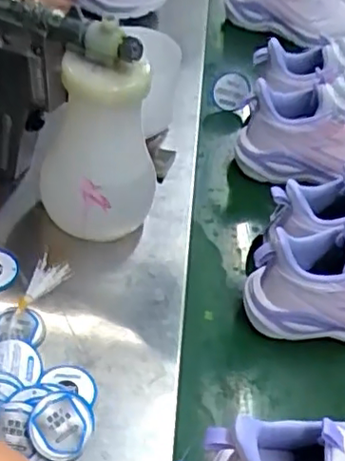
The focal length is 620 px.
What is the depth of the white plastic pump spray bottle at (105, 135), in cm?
54.9
